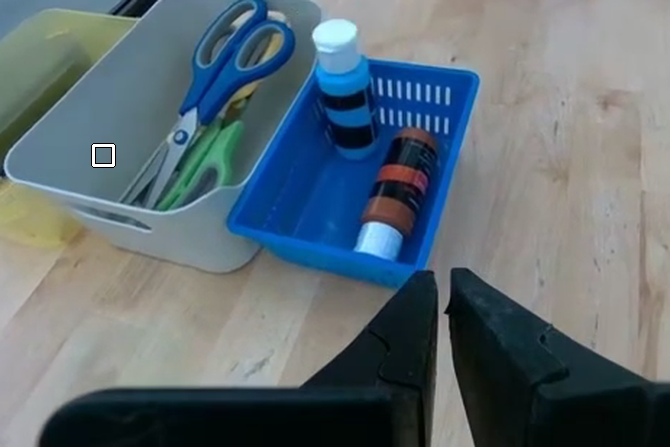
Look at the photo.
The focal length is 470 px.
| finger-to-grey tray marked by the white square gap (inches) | 12.0 |
